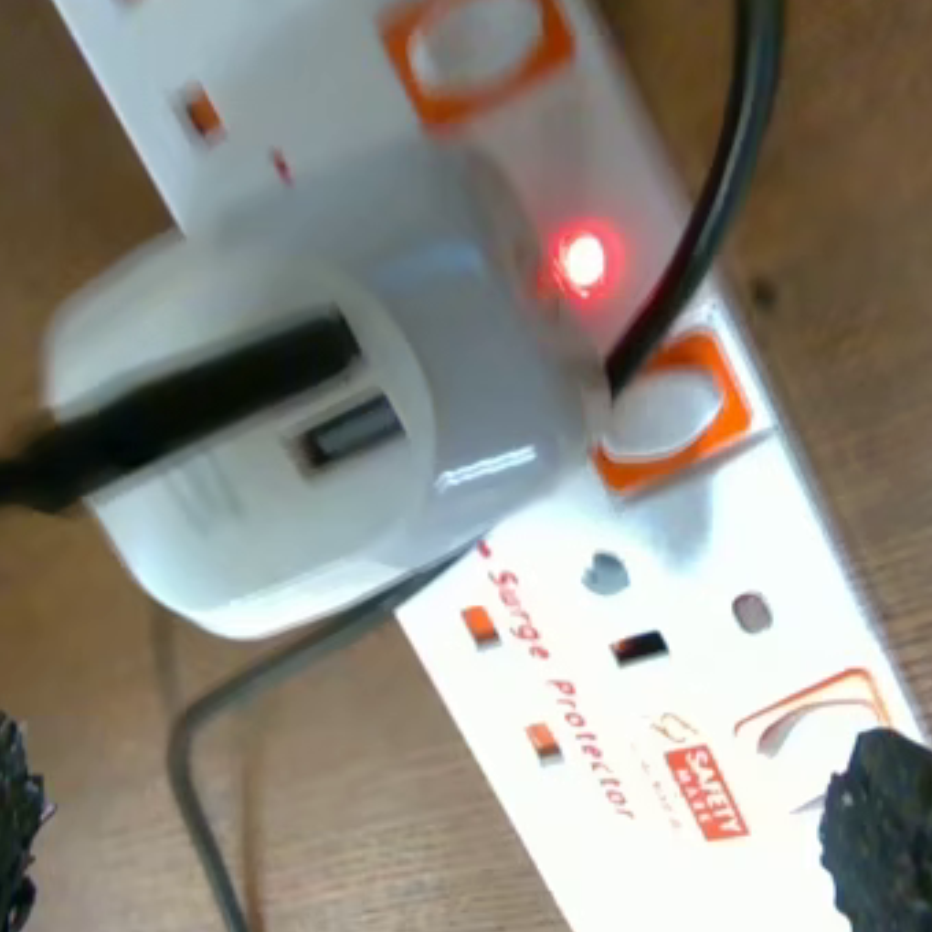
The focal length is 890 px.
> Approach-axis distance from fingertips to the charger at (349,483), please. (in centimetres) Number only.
1.5
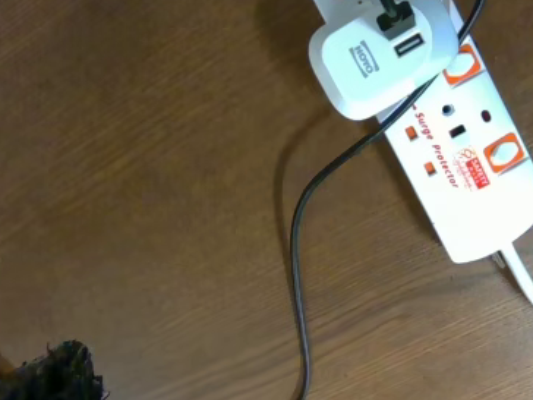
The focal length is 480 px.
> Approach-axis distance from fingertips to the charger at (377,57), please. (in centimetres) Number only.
16.1
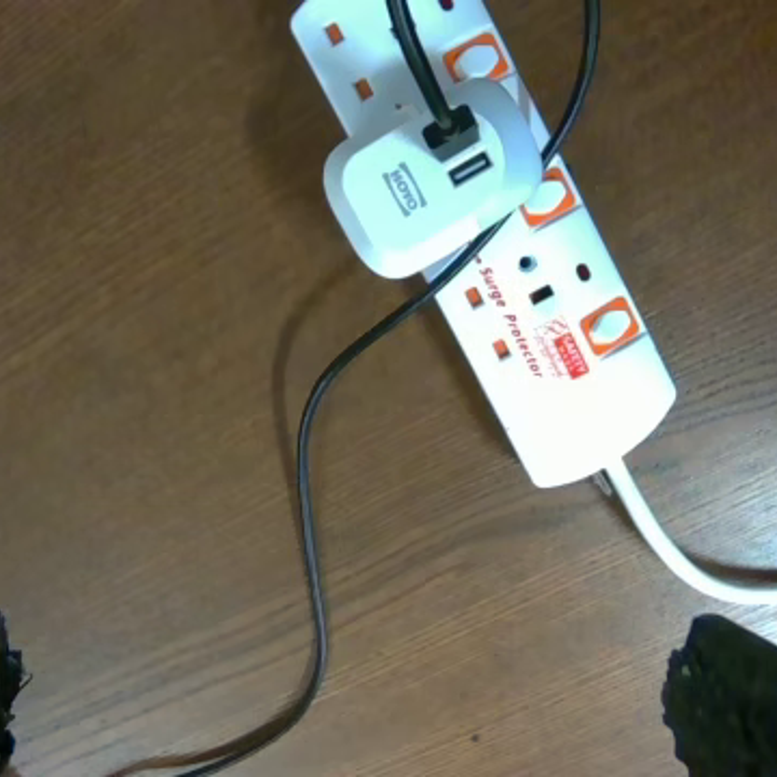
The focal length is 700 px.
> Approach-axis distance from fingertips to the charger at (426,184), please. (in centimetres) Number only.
16.2
